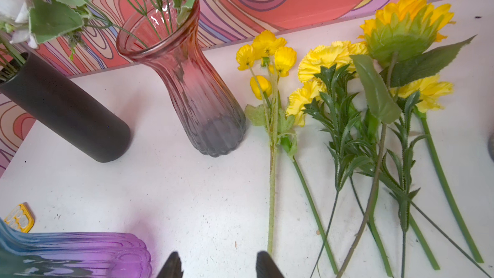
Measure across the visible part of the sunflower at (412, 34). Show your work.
Actual size ≈ 6.6 cm
Edge pixels: (394, 3), (423, 52)
Size in pixels = sqrt((423 - 394)^2 + (52 - 3)^2) = 57 px
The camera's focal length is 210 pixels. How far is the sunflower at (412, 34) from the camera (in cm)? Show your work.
Depth = focal length * actual size / size in pixels = 210 * 6.6 / 57 = 24.3 cm
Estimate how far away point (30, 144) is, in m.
0.62
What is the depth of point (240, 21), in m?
0.51
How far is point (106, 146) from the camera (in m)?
0.43
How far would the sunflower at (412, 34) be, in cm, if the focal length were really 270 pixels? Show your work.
Depth = focal length * actual size / size in pixels = 270 * 6.6 / 57 = 31.3 cm
